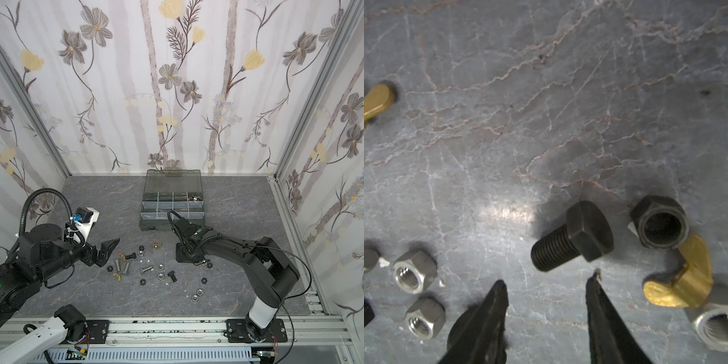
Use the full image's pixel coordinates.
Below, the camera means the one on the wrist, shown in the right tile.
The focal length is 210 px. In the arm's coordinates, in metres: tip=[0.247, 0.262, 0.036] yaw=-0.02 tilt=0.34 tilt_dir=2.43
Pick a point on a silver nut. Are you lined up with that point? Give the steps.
Silver nut: pixel (724, 327)
Where the gripper would land: (548, 272)
Offset right in the image: about 0.084 m
Offset up in the image: about -0.018 m
Image right, in the arm's axes = (cos(yaw), sin(yaw)) = (cos(-0.02), sin(-0.02)) = (1.000, -0.020)
Image up, in the arm's axes = (-sin(yaw), cos(yaw)) = (0.020, 1.000)
Move = offset right * image right + offset up * image up = 0.084 * (1.000, -0.020) + (-0.018) * (0.020, 1.000) = (0.084, -0.020) m
Goal = tip + move = (0.247, 0.262) + (0.084, -0.020) = (0.331, 0.242) m
Length of the move = sqrt(0.084^2 + (-0.020)^2) = 0.086 m
Lined up (within 0.02 m)? 0.086 >= 0.02, so no
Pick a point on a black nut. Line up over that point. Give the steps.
Black nut: pixel (659, 221)
Where the gripper would land: (548, 272)
Offset right in the image: about 0.051 m
Offset up in the image: about 0.028 m
Image right, in the arm's axes = (cos(yaw), sin(yaw)) = (cos(-0.02), sin(-0.02)) = (1.000, -0.020)
Image up, in the arm's axes = (-sin(yaw), cos(yaw)) = (0.020, 1.000)
Move = offset right * image right + offset up * image up = 0.051 * (1.000, -0.020) + 0.028 * (0.020, 1.000) = (0.052, 0.027) m
Goal = tip + move = (0.247, 0.262) + (0.052, 0.027) = (0.299, 0.289) m
Length of the move = sqrt(0.052^2 + 0.027^2) = 0.059 m
Already lined up (within 0.02 m)? 0.059 >= 0.02, so no
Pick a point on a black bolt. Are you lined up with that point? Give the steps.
Black bolt: pixel (572, 236)
Where the gripper would land: (548, 272)
Offset right in the image: about 0.012 m
Offset up in the image: about 0.027 m
Image right, in the arm's axes = (cos(yaw), sin(yaw)) = (cos(-0.02), sin(-0.02)) = (1.000, -0.020)
Image up, in the arm's axes = (-sin(yaw), cos(yaw)) = (0.020, 1.000)
Move = offset right * image right + offset up * image up = 0.012 * (1.000, -0.020) + 0.027 * (0.020, 1.000) = (0.013, 0.027) m
Goal = tip + move = (0.247, 0.262) + (0.013, 0.027) = (0.260, 0.289) m
Length of the move = sqrt(0.013^2 + 0.027^2) = 0.030 m
Lined up (within 0.02 m)? 0.030 >= 0.02, so no
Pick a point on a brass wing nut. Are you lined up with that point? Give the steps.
Brass wing nut: pixel (684, 277)
Where the gripper would land: (548, 272)
Offset right in the image: about 0.063 m
Offset up in the image: about 0.006 m (measured parallel to the ground, though from here the point appears below the landing spot)
Image right, in the arm's axes = (cos(yaw), sin(yaw)) = (cos(-0.02), sin(-0.02)) = (1.000, -0.020)
Image up, in the arm's axes = (-sin(yaw), cos(yaw)) = (0.020, 1.000)
Move = offset right * image right + offset up * image up = 0.063 * (1.000, -0.020) + 0.006 * (0.020, 1.000) = (0.063, 0.005) m
Goal = tip + move = (0.247, 0.262) + (0.063, 0.005) = (0.310, 0.267) m
Length of the move = sqrt(0.063^2 + 0.005^2) = 0.063 m
Lined up (within 0.02 m)? 0.063 >= 0.02, so no
